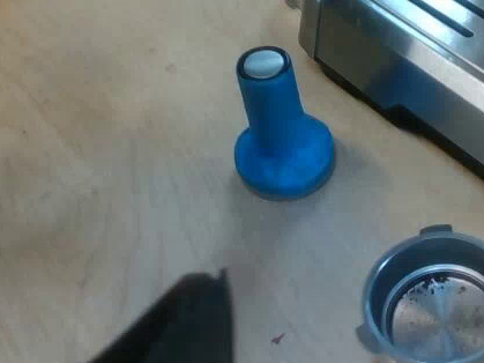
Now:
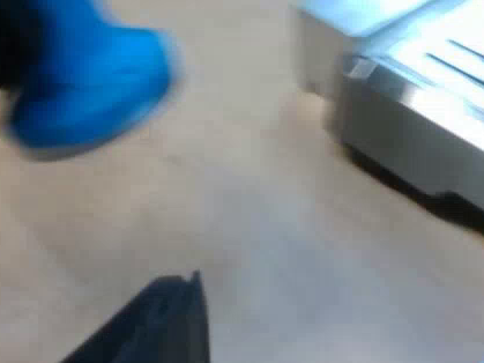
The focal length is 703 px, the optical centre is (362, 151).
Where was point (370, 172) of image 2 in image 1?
[339, 83]
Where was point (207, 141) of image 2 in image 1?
[198, 53]
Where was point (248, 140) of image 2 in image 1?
[235, 52]
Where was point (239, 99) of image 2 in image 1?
[227, 13]
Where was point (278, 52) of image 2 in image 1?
out of view
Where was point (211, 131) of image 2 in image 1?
[203, 44]
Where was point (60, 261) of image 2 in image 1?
[77, 159]
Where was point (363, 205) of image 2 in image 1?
[331, 113]
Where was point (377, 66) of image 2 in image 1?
out of view
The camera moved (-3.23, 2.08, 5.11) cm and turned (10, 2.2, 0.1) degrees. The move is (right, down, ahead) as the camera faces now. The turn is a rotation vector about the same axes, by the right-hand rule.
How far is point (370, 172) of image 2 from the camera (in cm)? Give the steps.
In image 1: (339, 83)
Lens distortion: small
Corrected for the turn = (339, 83) rotated by (-10, -2.2, -0.1) degrees = (312, 206)
Disparity in x = 312 - 370 = -58 px
Pixels from centre = 312 - 362 = -50 px
Depth = (focal length * move right - pixels from centre * move ahead) / disparity = (703 * (-3.23) - (-50) * 5.11) / (-58) = (-2270.69 - (-255.5)) / (-58) = -2015.19 / (-58) = 34.7 cm
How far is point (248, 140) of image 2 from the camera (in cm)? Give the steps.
In image 1: (235, 52)
Lens distortion: small
Corrected for the turn = (235, 52) rotated by (-10, -2.2, -0.1) degrees = (208, 175)
Disparity in x = 208 - 248 = -40 px
Pixels from centre = 208 - 362 = -154 px
Depth = (focal length * move right - pixels from centre * move ahead) / disparity = (703 * (-3.23) - (-154) * 5.11) / (-40) = (-2270.69 - (-786.94)) / (-40) = -1483.75 / (-40) = 37.1 cm
